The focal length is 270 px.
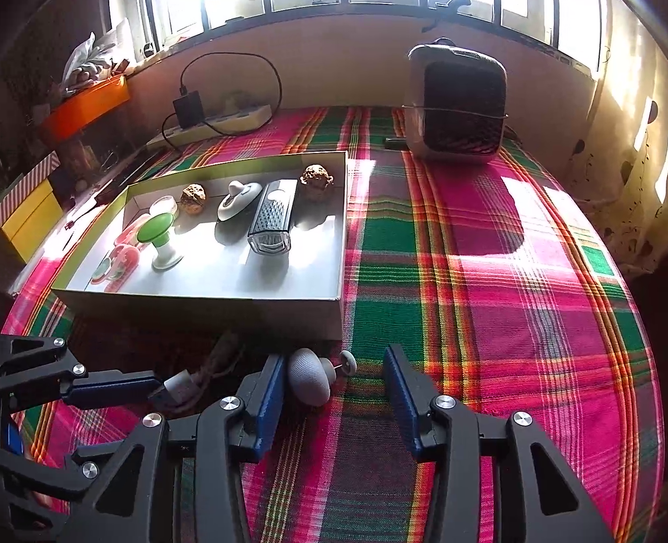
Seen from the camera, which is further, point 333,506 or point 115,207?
point 115,207

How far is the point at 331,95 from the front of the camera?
1.435 ft

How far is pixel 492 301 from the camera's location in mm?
143

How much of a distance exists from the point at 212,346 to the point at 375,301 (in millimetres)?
96

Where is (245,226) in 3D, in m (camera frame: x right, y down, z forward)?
(-0.070, -0.036, 0.201)

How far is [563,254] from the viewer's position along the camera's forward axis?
0.166 metres

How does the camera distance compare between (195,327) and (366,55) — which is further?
(366,55)

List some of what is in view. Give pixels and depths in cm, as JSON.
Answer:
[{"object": "plaid cloth", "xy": [488, 275], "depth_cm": 15.6}, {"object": "small heater", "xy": [458, 105], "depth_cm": 20.8}]

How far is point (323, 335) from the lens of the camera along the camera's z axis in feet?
0.426

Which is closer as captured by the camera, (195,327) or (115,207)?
(195,327)

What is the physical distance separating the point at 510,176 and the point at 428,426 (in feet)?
0.994

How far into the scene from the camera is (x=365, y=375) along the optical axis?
0.121 metres

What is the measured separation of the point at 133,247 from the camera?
17.8cm

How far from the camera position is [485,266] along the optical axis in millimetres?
162

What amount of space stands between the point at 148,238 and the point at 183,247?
0.122ft

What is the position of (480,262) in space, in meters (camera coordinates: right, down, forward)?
(0.100, -0.007, 0.165)

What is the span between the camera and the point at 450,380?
0.376ft

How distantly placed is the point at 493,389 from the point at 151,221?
0.817 feet
